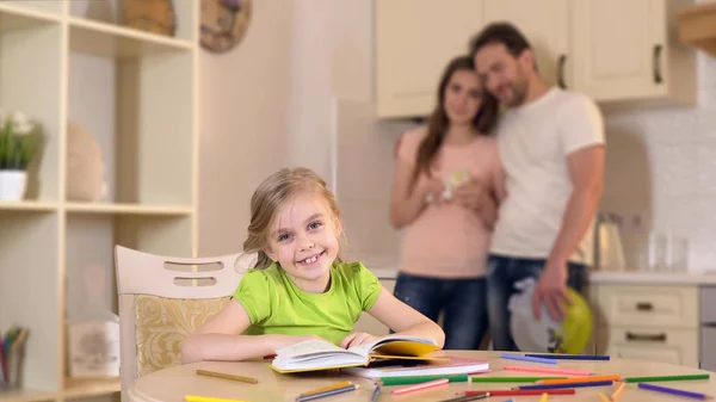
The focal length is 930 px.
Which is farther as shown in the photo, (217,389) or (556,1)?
(556,1)

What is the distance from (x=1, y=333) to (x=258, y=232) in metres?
1.44

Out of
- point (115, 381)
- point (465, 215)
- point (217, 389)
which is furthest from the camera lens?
point (465, 215)

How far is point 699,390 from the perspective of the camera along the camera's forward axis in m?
1.32

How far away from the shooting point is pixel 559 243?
3.07 meters

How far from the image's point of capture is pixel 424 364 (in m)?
1.46

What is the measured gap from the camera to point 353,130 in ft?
13.2

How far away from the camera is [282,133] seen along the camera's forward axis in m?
3.88

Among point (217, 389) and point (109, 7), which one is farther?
point (109, 7)

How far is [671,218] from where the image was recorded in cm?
369

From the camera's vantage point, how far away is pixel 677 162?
3.69 meters

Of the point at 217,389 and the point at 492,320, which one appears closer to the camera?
the point at 217,389

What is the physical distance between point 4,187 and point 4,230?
245mm

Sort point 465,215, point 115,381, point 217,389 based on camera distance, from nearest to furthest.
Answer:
point 217,389
point 115,381
point 465,215

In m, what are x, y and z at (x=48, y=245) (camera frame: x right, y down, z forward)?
(-0.90, 0.13, 2.70)

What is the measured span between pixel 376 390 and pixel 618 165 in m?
2.80

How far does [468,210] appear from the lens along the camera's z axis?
336cm

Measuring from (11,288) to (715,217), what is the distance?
8.42 ft

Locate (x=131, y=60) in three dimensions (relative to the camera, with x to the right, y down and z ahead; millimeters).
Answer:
(-795, -495, 3264)

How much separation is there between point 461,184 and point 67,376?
57.9 inches

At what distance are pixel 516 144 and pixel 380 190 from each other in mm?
1012

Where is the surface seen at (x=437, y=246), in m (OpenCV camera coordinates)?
(0.28, 0.16, 3.32)

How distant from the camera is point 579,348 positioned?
3.11m
